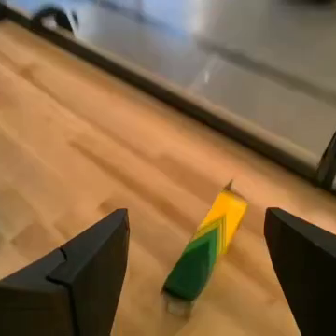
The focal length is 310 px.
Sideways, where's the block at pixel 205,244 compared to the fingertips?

Right: 1.8 cm

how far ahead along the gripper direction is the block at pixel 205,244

~12.1 cm

